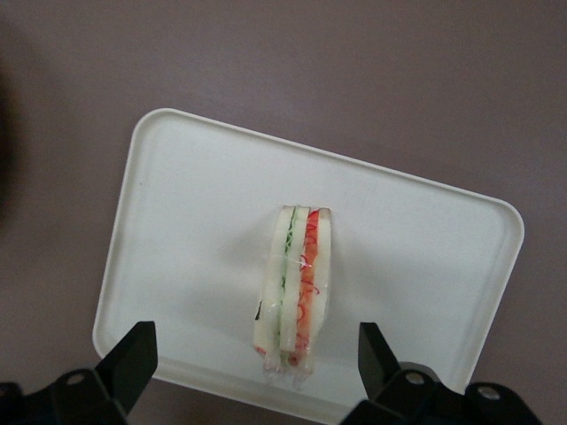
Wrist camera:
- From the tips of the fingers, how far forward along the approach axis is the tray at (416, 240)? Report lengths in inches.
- Approximately 6.7 inches
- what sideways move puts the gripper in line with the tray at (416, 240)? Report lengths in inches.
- Right: 5.5 inches
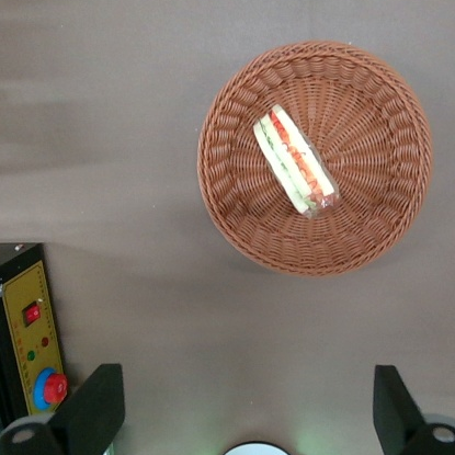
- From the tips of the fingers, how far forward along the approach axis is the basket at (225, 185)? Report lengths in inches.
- Approximately 16.5 inches
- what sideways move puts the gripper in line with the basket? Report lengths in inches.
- Left: 2.5 inches
